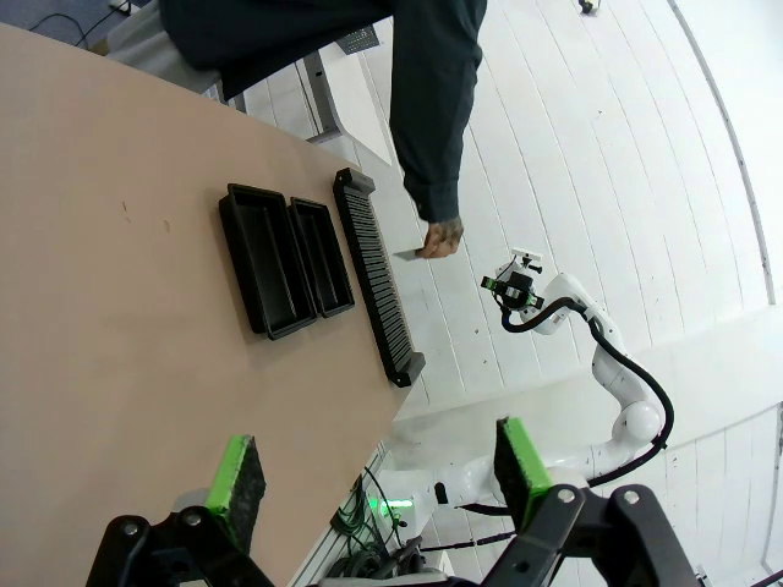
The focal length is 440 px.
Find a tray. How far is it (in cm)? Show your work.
Location: (253, 214)
Edges: (245, 186), (287, 334)
Size in pixels = √((287 - 245)² + (334 - 186)²) = 154 px
Real size ≈ 18.8 cm
Distance from the camera = focal length · real size / size in pixels = 440 · 18.8 / 154 = 53.7 cm
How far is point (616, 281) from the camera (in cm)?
188.0
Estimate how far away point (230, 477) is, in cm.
11.0
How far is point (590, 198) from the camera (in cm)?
189.1
